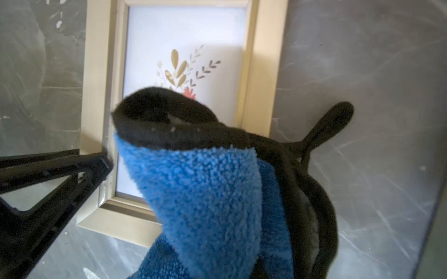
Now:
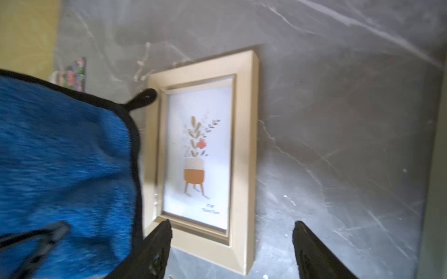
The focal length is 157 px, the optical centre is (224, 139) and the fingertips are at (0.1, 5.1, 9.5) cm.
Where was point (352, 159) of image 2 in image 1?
[370, 151]
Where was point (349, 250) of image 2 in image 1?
[351, 253]
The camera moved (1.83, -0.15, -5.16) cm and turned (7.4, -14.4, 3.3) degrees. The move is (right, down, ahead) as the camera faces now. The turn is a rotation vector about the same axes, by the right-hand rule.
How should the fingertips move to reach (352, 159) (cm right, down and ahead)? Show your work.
Match in image 1: (370, 151)
Lens distortion: small
With the camera's turn undone = (370, 151) rotated by (-7.4, 14.4, -3.3) degrees = (475, 167)
Disparity in x = 475 − 352 = 123 px
Pixels from centre = 475 − 224 = 251 px
Depth = (focal length × move right − pixels from centre × move ahead) / disparity = (157 × 1.83 − 251 × (-5.16)) / 123 = (287.31 − (-1295.16)) / 123 = 1582.47 / 123 = 12.9 cm
Right of the camera ≈ 10.6 cm
Down from the camera ≈ 1.5 cm
Offset = (right, down, depth) − fingertips = (10.6, 1.5, 12.9) − (0.1, 5.1, 9.5) = (10.5, -3.6, 3.4) cm
Between the fingers? no
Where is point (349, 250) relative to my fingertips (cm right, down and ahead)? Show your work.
Match in image 1: (351, 253)
Lens distortion: small
With the camera's turn undone = (351, 253) rotated by (-7.4, 14.4, -3.3) degrees = (475, 323)
Disparity in x = 475 − 349 = 126 px
Pixels from centre = 475 − 224 = 251 px
Depth = (focal length × move right − pixels from centre × move ahead) / disparity = (157 × 1.83 − 251 × (-5.16)) / 126 = (287.31 − (-1295.16)) / 126 = 1582.47 / 126 = 12.6 cm
Right of the camera ≈ 10.1 cm
Down from the camera ≈ 8.3 cm
Offset = (right, down, depth) − fingertips = (10.1, 8.3, 12.6) − (0.1, 5.1, 9.5) = (10.0, 3.2, 3.1) cm
Between the fingers? no
